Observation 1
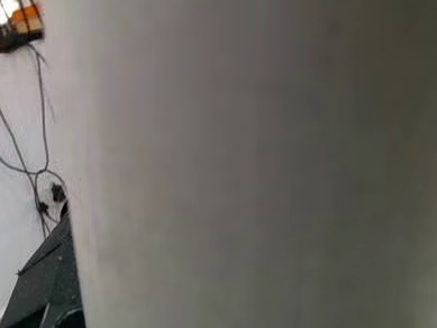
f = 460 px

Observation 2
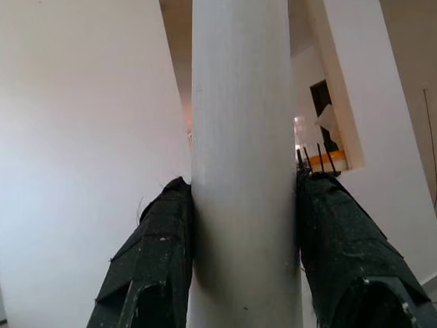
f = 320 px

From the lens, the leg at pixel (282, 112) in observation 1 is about 4.6 centimetres away.
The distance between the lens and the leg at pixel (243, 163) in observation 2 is 8.3 centimetres.
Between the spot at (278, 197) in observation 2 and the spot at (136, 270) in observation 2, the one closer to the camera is the spot at (136, 270) in observation 2.
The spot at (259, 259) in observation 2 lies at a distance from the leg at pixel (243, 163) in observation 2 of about 2.5 centimetres.
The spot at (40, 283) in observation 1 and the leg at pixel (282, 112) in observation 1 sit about 5.0 centimetres from each other.
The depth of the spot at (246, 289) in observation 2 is 8.3 centimetres.
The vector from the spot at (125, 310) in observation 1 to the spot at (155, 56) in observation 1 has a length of 3.4 centimetres.
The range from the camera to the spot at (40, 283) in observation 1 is 7.2 centimetres.
